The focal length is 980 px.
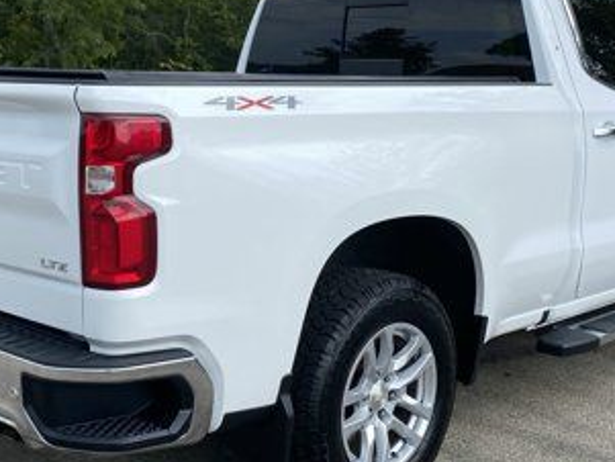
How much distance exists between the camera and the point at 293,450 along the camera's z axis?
320 centimetres

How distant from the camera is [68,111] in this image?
2607 mm

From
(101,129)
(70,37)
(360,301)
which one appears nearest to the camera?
(101,129)

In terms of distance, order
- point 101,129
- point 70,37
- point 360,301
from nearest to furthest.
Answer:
point 101,129, point 360,301, point 70,37

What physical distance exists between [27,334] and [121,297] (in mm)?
397

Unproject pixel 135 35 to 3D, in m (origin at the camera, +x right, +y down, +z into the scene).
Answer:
(-3.93, -4.47, 22.20)

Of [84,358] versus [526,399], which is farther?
[526,399]

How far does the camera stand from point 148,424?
110 inches

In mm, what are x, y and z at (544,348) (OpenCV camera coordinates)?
(979, 485, 4137)

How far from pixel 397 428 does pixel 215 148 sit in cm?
136

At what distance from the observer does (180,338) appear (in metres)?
2.75

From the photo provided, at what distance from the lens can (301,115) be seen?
9.72 ft

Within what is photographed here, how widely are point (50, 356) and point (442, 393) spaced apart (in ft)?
5.19

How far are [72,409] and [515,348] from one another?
3307 mm

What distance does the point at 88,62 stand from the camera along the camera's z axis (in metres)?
19.8

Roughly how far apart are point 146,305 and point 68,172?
42 cm

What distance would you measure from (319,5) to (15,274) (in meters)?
2.46

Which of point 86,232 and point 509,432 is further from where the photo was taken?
point 509,432

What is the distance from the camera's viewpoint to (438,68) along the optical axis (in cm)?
443

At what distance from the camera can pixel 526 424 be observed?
4405mm

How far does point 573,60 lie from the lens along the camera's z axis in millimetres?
4214

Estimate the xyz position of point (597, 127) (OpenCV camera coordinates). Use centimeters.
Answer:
(123, -44, 423)
